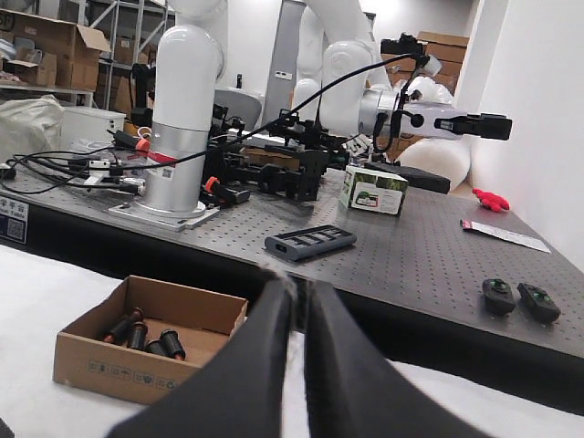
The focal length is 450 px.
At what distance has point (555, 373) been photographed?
1.860 feet

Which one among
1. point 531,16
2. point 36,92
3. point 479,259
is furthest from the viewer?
point 36,92

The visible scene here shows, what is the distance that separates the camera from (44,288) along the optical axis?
0.567 metres

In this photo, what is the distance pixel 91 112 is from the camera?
10.920ft

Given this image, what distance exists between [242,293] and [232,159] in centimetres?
52.0

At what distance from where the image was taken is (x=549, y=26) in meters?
1.569

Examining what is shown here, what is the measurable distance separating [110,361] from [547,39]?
1713mm

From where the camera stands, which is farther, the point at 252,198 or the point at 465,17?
the point at 465,17

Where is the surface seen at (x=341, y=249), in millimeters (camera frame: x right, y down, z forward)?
(77, 87, 774)

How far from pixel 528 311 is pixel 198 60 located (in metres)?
0.628

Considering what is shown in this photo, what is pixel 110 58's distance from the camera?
4180 millimetres

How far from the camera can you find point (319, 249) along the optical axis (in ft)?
2.353

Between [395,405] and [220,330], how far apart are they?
0.503 meters

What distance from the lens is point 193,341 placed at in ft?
1.693

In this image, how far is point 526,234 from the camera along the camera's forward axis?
1237 mm

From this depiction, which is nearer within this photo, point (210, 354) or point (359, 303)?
point (210, 354)

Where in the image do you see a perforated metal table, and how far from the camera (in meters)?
(411,251), 0.850 meters

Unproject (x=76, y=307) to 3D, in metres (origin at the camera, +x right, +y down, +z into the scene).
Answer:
(-0.266, 0.130, 0.539)
